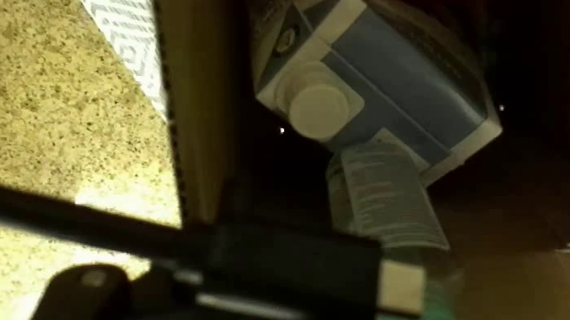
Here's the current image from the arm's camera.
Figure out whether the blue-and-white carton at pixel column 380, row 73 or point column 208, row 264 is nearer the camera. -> Point column 208, row 264.
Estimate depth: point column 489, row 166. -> 12.2 in.
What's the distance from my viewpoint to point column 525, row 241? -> 8.9 in.
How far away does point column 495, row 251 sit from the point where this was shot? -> 8.7 in.
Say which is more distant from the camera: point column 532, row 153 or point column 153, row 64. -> Point column 153, row 64.
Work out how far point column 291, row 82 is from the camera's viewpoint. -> 9.5 in.
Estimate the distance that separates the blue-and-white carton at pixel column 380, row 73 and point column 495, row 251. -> 3.2 in.
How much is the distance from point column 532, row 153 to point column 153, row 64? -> 10.9 in.
